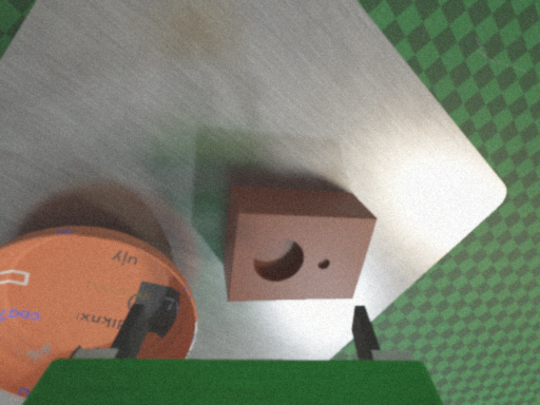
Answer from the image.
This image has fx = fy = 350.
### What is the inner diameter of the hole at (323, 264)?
0.7 centimeters.

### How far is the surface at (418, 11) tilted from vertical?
90°.

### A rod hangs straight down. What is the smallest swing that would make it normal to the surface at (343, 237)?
0°.

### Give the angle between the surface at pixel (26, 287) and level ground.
0°.

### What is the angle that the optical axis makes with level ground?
62°.

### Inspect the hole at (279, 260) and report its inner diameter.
2.8 centimeters.

